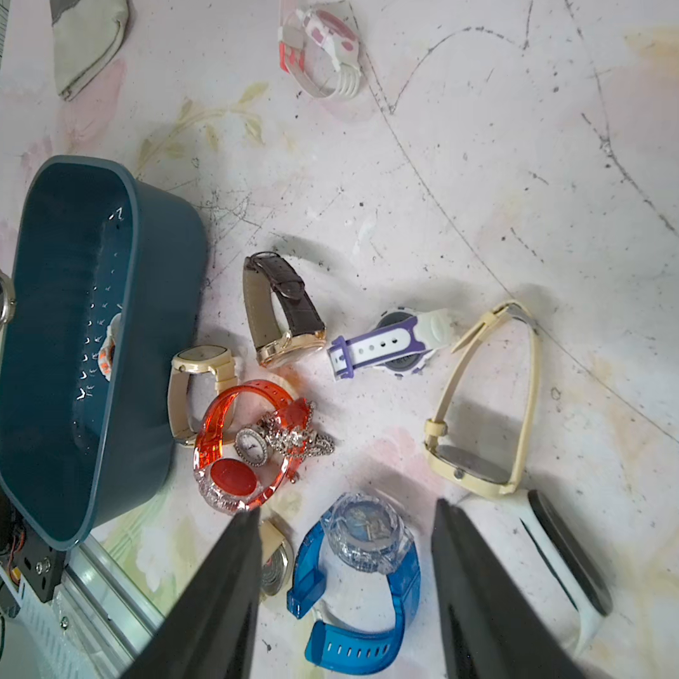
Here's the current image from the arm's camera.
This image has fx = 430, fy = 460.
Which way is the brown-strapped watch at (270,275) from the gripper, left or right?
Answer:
left
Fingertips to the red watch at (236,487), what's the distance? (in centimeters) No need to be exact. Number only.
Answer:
18
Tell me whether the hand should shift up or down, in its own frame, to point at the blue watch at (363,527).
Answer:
down
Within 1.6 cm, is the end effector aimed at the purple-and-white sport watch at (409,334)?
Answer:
No.
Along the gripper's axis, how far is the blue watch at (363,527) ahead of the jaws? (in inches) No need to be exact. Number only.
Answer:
3
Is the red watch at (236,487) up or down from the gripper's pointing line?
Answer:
down
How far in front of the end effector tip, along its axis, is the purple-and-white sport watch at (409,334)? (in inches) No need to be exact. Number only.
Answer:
4
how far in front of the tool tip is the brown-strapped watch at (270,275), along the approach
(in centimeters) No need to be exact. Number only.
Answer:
16
